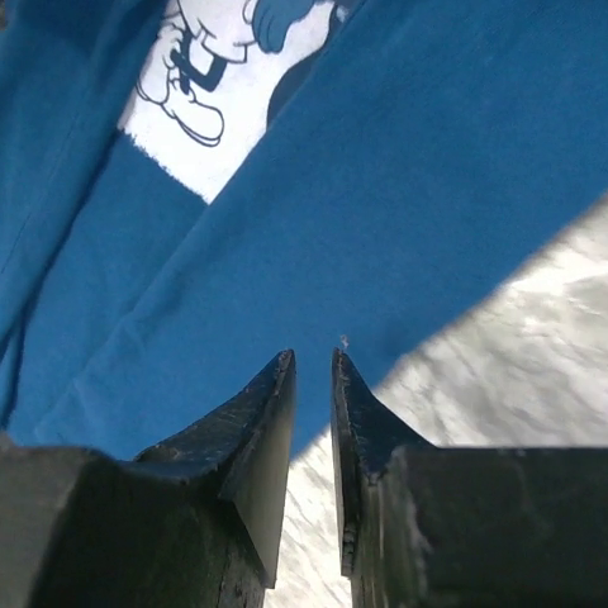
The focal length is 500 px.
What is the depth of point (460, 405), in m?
0.179
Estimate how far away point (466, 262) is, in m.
0.157
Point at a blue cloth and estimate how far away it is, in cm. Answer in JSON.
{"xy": [452, 132], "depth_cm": 14.7}
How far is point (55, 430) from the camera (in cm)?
31.4
